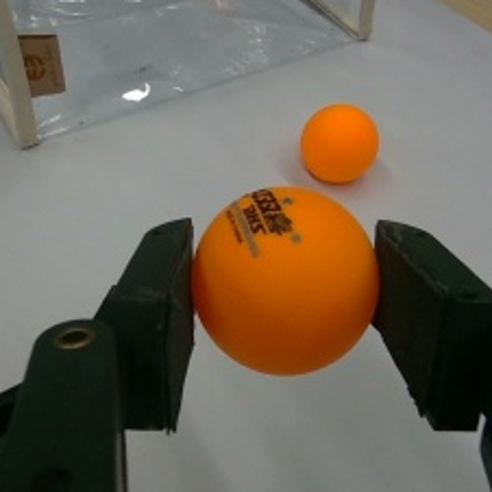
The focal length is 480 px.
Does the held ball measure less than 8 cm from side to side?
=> yes
